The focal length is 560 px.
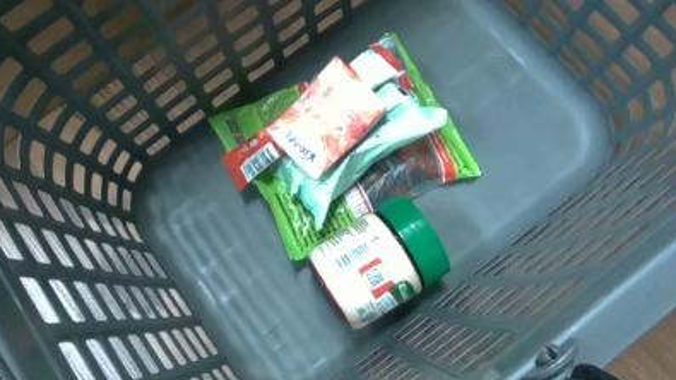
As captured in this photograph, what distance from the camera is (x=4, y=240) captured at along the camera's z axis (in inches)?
9.41

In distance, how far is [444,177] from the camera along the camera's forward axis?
44.4 cm

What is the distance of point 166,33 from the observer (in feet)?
1.154

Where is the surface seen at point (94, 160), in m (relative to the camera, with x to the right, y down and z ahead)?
(-0.173, -0.021, 0.381)

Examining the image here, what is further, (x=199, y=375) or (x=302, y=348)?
(x=302, y=348)

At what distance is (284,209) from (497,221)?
0.543 feet

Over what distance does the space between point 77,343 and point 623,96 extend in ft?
1.315

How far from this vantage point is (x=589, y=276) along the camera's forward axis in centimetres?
22.6

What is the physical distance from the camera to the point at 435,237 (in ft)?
1.244

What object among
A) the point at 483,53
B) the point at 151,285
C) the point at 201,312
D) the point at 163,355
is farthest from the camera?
the point at 483,53

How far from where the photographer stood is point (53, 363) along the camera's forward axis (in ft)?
0.689

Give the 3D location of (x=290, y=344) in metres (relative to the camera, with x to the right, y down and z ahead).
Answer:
(-0.038, 0.119, 0.423)

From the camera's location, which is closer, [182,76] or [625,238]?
[625,238]

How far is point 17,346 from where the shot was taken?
0.644 ft

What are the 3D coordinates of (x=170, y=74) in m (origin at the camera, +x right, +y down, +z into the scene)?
(-0.119, -0.082, 0.386)

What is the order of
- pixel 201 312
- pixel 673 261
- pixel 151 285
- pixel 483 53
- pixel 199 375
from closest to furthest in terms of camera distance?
pixel 673 261
pixel 199 375
pixel 151 285
pixel 201 312
pixel 483 53

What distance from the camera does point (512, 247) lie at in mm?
419

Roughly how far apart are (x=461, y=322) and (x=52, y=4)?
278 millimetres

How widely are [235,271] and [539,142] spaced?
26.5cm

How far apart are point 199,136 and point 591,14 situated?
1.012ft

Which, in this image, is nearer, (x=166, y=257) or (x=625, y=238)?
(x=625, y=238)

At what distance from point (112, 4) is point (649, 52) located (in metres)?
0.342

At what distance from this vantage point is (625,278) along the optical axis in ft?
0.646
